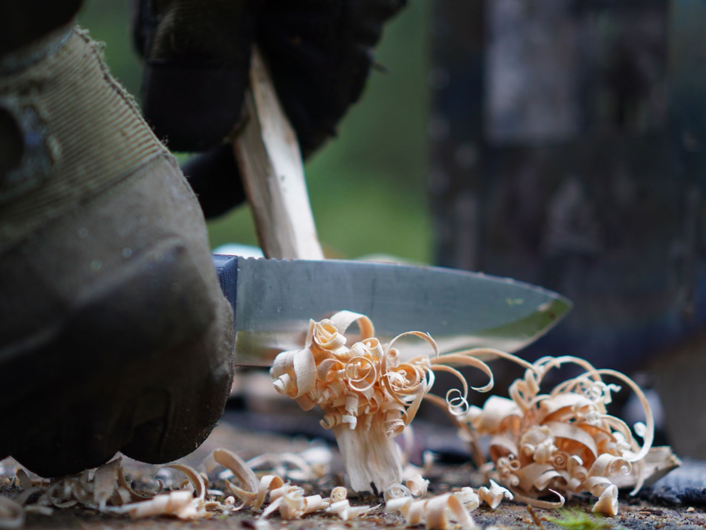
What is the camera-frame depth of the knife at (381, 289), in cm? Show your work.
Edges: (252, 52), (570, 309)
Physical size parallel to the image plane ~ 11.6 cm
Size in pixels = sqrt((570 - 252)**2 + (309 - 52)**2) = 409 px
Focal length ~ 2940 px
Distance from the camera = focal length * physical size / size in pixels = 2940 * 11.6 / 409 = 83.4 cm
